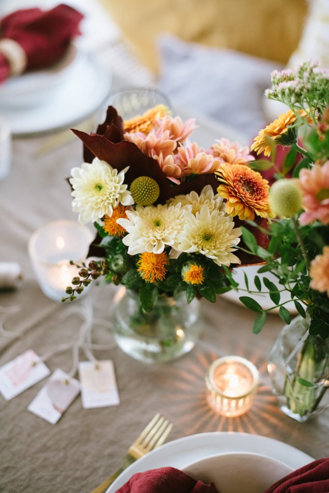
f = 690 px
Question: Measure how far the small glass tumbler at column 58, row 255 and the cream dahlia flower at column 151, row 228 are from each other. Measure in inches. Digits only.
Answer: 11.2

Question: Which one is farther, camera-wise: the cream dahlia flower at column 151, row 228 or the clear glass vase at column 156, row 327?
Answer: clear glass vase

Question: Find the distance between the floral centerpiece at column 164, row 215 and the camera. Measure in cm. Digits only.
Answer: 67.0

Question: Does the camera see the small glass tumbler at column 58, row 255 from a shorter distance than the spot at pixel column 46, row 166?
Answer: yep

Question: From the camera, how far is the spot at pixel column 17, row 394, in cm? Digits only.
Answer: 81.4

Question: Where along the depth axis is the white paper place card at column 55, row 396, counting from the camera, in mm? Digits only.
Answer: 812

